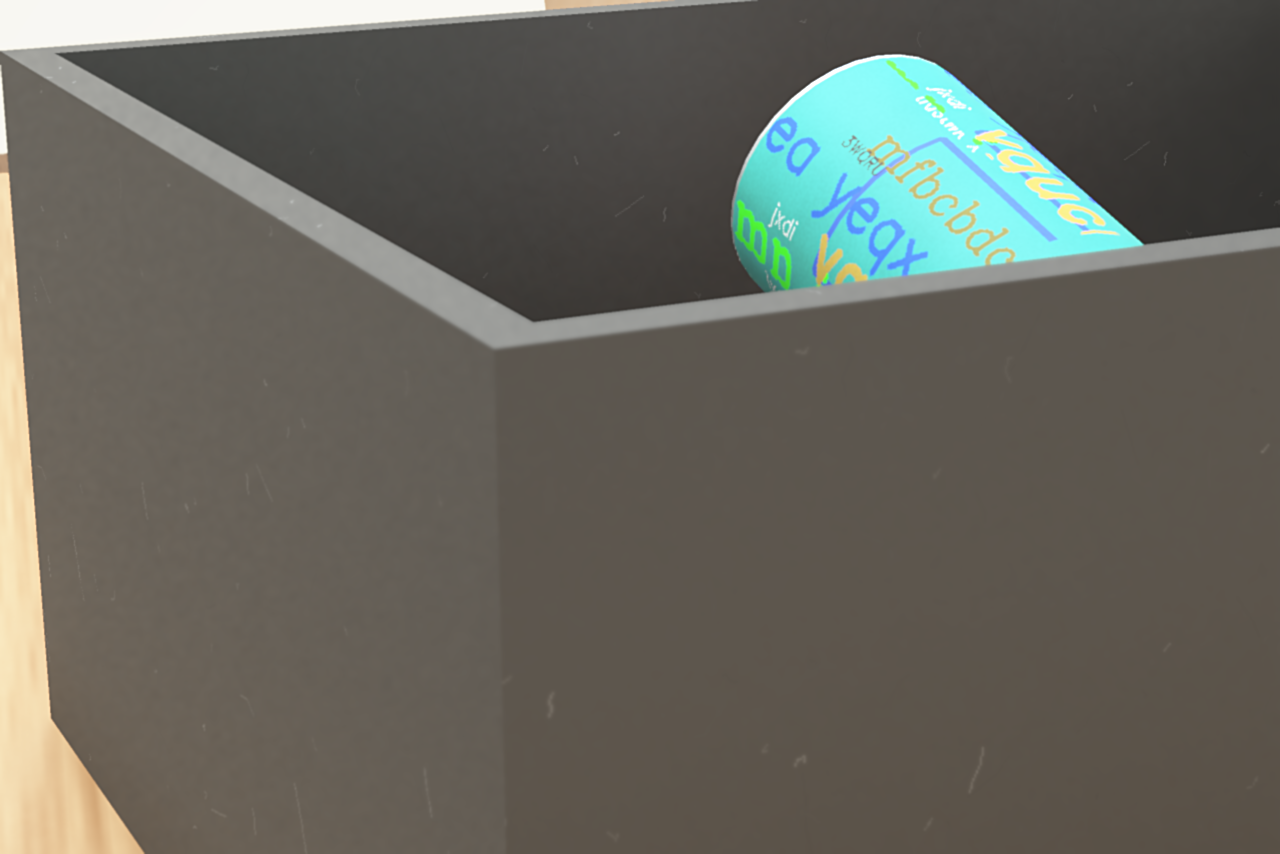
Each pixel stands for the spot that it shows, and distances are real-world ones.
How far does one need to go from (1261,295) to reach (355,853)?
178mm

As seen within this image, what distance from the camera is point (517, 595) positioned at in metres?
0.380

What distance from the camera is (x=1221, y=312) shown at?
423 millimetres

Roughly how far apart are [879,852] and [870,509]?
0.058m

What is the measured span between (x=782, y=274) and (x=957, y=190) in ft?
0.164

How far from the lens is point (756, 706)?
15.87 inches

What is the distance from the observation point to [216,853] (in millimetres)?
543

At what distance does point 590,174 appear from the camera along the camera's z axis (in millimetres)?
691

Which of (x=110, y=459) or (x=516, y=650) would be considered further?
(x=110, y=459)

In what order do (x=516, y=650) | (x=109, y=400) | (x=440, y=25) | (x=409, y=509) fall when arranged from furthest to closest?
(x=440, y=25)
(x=109, y=400)
(x=409, y=509)
(x=516, y=650)

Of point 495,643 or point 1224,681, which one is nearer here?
point 495,643

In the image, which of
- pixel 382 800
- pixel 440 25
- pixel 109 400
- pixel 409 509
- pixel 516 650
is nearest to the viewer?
pixel 516 650

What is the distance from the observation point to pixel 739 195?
0.606m

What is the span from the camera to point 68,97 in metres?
0.571

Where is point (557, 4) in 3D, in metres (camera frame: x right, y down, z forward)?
(-0.035, -0.178, 1.123)

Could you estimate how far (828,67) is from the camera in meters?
0.714

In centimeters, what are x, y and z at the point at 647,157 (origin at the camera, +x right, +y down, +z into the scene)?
(0.2, -7.1, 69.7)

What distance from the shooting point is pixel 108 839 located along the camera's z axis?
1.998 feet

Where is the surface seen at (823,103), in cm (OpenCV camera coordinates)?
(4.1, -7.2, 59.4)

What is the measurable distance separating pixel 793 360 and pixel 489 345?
48 millimetres

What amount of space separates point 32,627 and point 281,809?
263 mm

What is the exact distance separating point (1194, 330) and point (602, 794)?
119mm

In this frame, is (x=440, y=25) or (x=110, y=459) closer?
(x=110, y=459)
